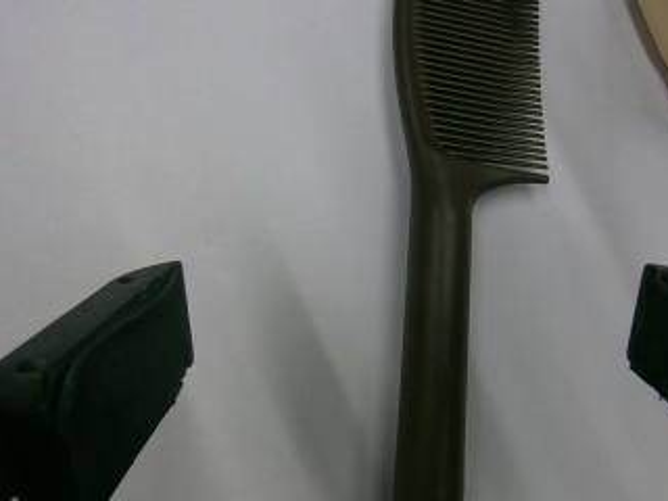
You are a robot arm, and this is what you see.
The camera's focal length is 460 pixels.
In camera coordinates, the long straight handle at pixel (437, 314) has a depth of 12.5 cm.
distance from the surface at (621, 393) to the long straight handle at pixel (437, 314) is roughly 6.9 cm
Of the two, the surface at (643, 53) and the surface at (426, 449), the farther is the surface at (643, 53).
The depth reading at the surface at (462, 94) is 14.1 cm.
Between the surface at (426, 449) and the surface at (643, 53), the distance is 15.6 cm.
